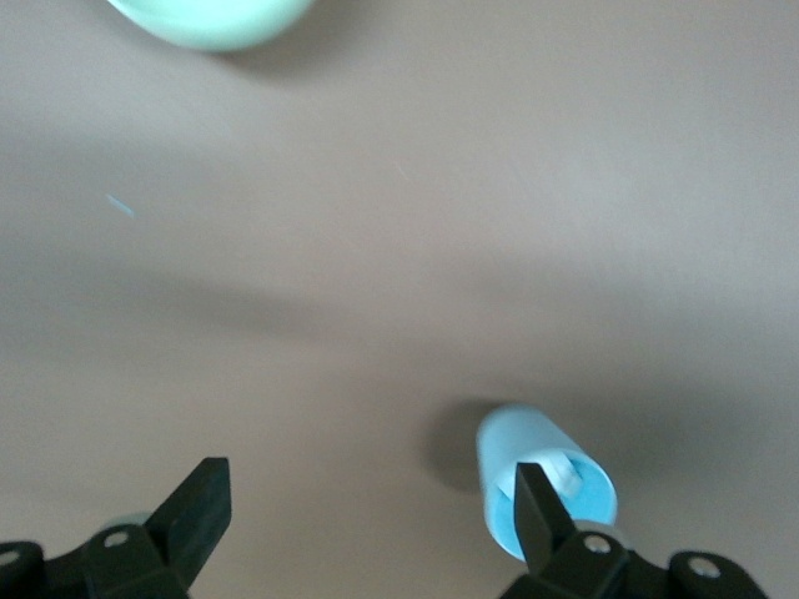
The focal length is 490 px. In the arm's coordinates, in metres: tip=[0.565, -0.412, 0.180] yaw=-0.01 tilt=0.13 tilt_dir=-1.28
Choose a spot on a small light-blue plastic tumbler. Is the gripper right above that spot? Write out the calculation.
Small light-blue plastic tumbler: at (514, 433)
Where the gripper would land: (378, 340)
Offset right in the picture ≈ 0.089 m
Offset up in the picture ≈ -0.056 m
Picture right, in the arm's axes = (cos(yaw), sin(yaw)) = (cos(-0.01), sin(-0.01)) = (1.000, -0.010)
Picture up, in the arm's axes = (-sin(yaw), cos(yaw)) = (0.010, 1.000)
Move = offset right × picture right + offset up × picture up = 0.089 × (1.000, -0.010) + (-0.056) × (0.010, 1.000) = (0.088, -0.057) m
Goal = tip + move = (0.565, -0.412) + (0.088, -0.057) = (0.653, -0.469) m
Distance to move = √(0.088² + (-0.057)²) = 0.105 m
Lined up (within 0.02 m)? 0.105 ≥ 0.02, so no
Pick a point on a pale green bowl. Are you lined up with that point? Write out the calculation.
Pale green bowl: at (215, 25)
Where the gripper would land: (378, 340)
Offset right in the picture ≈ -0.082 m
Offset up in the picture ≈ 0.192 m
Picture right, in the arm's axes = (cos(yaw), sin(yaw)) = (cos(-0.01), sin(-0.01)) = (1.000, -0.010)
Picture up, in the arm's axes = (-sin(yaw), cos(yaw)) = (0.010, 1.000)
Move = offset right × picture right + offset up × picture up = -0.082 × (1.000, -0.010) + 0.192 × (0.010, 1.000) = (-0.080, 0.193) m
Goal = tip + move = (0.565, -0.412) + (-0.080, 0.193) = (0.485, -0.219) m
Distance to move = √((-0.080)² + 0.193²) = 0.209 m
Lined up (within 0.02 m)? 0.209 ≥ 0.02, so no
